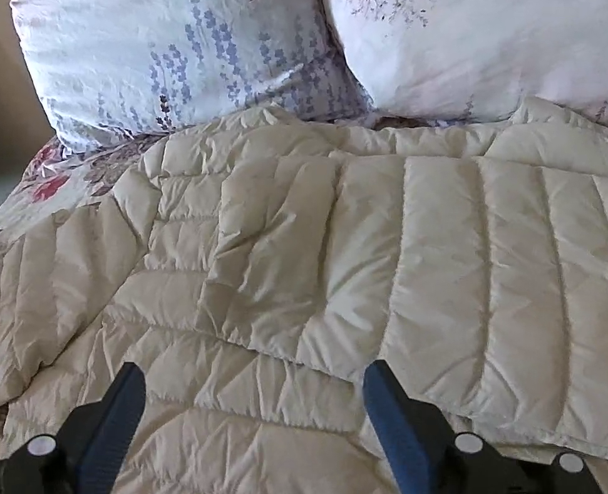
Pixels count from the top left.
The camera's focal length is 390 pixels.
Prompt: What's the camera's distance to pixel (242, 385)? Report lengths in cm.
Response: 17.9

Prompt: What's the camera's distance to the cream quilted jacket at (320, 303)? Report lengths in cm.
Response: 20.1

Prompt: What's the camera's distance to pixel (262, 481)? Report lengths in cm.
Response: 14.5

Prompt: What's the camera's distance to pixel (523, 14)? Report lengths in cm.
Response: 19.5

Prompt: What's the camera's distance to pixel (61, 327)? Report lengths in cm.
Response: 22.4

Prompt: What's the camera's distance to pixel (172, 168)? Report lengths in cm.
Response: 29.1

